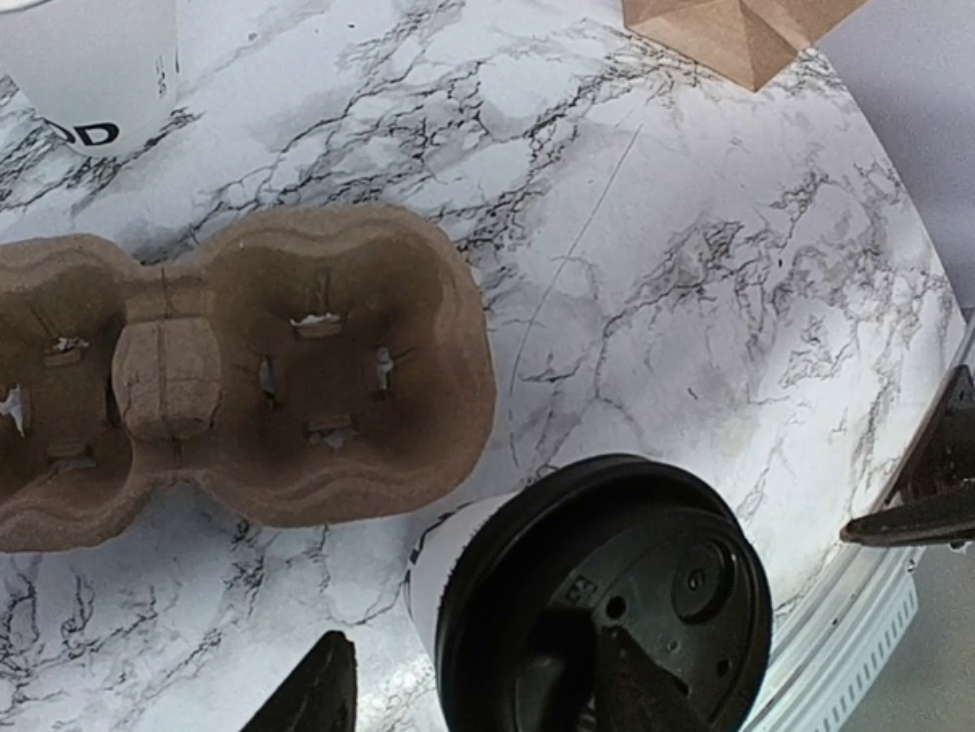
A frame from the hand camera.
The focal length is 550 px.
Q: If a robot that mixes up left and right were told to grab the one on the left in this view, which of the brown cardboard cup carrier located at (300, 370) or the lidless white cup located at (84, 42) would it grab?
A: The brown cardboard cup carrier.
Q: If a depth image from this camera shows near things brighter, would the lid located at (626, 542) appear brighter than the brown cardboard cup carrier?
A: Yes.
Q: Suppose the image is mirrored top-to-bottom; is the lid then positioned higher in it than the lidless white cup?
A: Yes.
Q: If a depth image from this camera shows near things brighter, would the brown cardboard cup carrier appear darker than the lidless white cup?
A: Yes.
Q: With image rows numbered from the top starting at zero, is the row number of the lid smaller than that of the brown cardboard cup carrier?
A: No.
Q: If the photo were a map with north at the top, would the brown cardboard cup carrier be north of the lidless white cup?
A: No.
